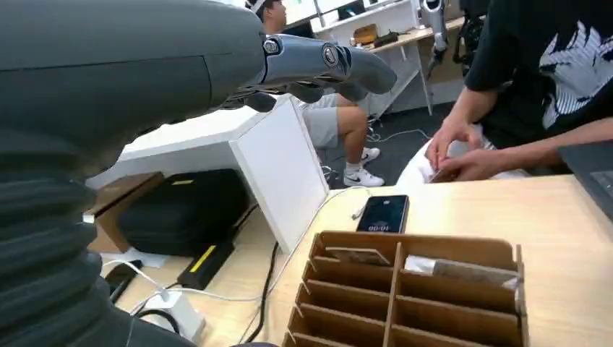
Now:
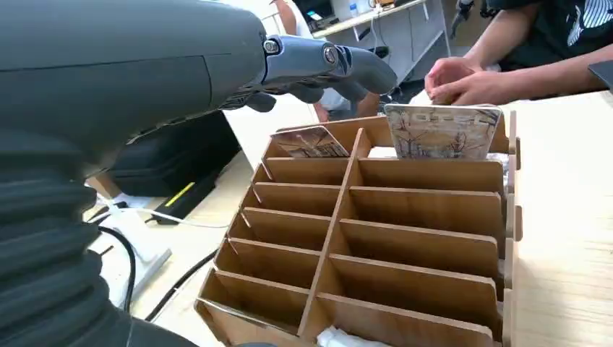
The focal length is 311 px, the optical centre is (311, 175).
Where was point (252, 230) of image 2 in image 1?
[306, 323]
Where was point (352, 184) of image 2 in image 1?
[397, 293]
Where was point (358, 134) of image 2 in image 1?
[397, 248]
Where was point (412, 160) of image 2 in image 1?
[446, 279]
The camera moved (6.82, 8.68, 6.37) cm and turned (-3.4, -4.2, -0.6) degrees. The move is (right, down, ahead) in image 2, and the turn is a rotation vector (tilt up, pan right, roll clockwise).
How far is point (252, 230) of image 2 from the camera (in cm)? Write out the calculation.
Match in image 1: (306, 323)
Lens distortion: small
With the camera's turn undone = (306, 323) rotated by (3.4, 4.2, 0.6) degrees = (327, 301)
Parallax in x = 327 - 252 = 75 px
Pixels from centre = 327 - 311 = 16 px
Depth = (focal length * move right - pixels from centre * move ahead) / parallax = (311 * 6.82 - 16 * 6.37) / 75 = (2121.02 - 101.92) / 75 = 2019.1 / 75 = 26.9 cm
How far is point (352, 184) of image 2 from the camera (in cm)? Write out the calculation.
Match in image 1: (397, 293)
Lens distortion: small
With the camera's turn undone = (397, 293) rotated by (3.4, 4.2, 0.6) degrees = (419, 276)
Parallax in y = 276 - 184 = 92 px
Pixels from centre = 276 - 175 = 101 px
Depth = (focal length * move down - pixels from centre * move ahead) / parallax = (311 * 8.68 - 101 * 6.37) / 92 = (2699.48 - 643.37) / 92 = 2056.11 / 92 = 22.3 cm
